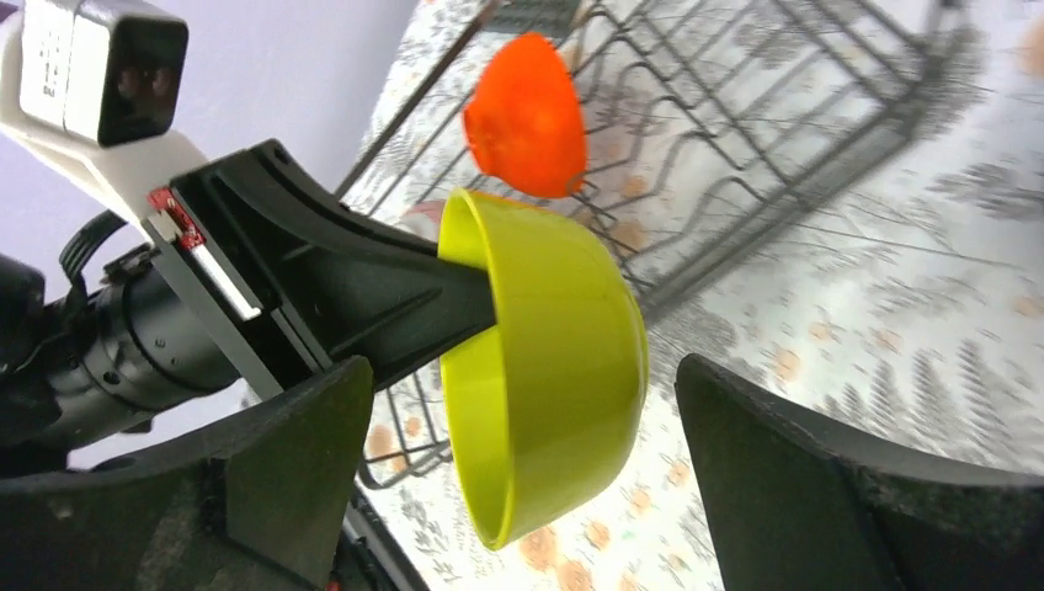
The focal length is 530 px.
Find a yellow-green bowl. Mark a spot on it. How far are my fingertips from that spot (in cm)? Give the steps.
Where the fingertips would meet: at (524, 367), depth ≈ 14.9 cm
Yellow-green bowl: at (546, 378), depth ≈ 13.3 cm
Ahead = object depth - fingertip depth = 13.3 - 14.9 = -1.6 cm
Right of the fingertips ≈ 0.6 cm
Down from the fingertips ≈ 0.1 cm
Total distance = √(ahead² + right² + down²) = √((-1.6)² + 0.6² + 0.1²) = 1.7 cm
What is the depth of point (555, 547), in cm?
39.3
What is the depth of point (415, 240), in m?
0.219
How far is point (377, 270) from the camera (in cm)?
20.1
